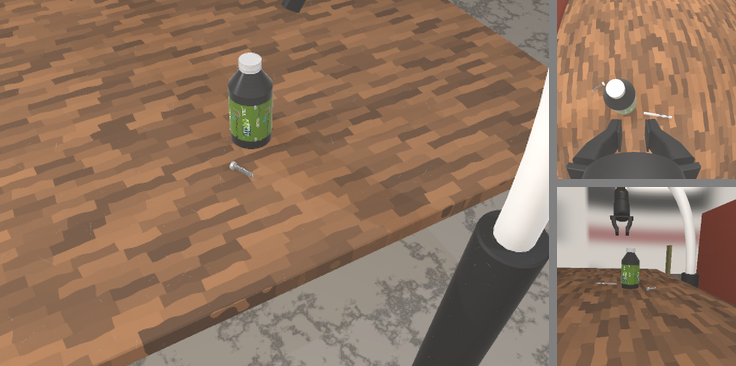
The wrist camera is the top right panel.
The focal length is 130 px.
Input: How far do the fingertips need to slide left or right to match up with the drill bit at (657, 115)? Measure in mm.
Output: right by 59
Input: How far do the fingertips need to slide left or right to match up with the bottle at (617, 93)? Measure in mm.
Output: left by 25
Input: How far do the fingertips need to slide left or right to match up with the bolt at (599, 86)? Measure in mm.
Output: left by 90
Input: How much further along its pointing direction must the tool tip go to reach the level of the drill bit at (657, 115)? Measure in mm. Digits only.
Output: 168
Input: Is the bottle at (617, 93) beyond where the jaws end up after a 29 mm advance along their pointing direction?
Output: Yes
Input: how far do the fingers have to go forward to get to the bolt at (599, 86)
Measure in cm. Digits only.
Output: 20.7
